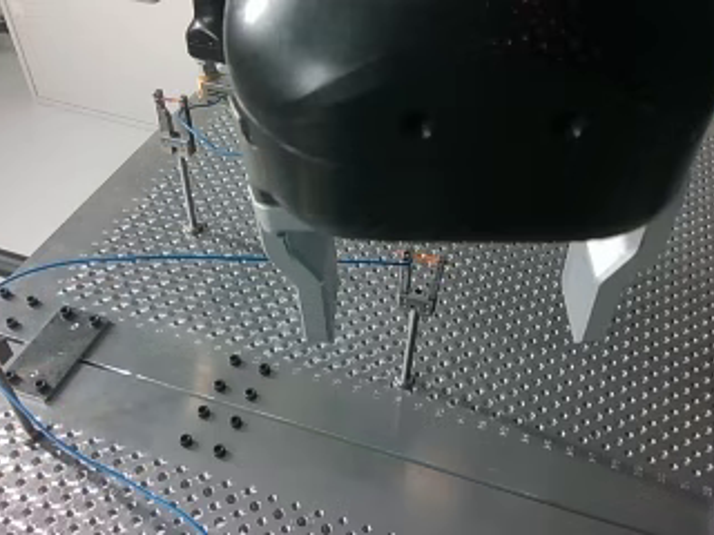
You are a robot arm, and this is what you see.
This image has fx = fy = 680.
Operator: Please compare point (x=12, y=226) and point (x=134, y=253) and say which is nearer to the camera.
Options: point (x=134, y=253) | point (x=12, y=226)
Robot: point (x=134, y=253)
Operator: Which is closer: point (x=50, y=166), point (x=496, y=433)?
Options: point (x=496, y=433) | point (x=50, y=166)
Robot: point (x=496, y=433)
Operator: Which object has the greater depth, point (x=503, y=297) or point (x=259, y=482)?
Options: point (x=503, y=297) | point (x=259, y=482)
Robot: point (x=503, y=297)
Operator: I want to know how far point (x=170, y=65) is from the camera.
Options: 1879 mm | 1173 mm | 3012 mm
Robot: 1879 mm
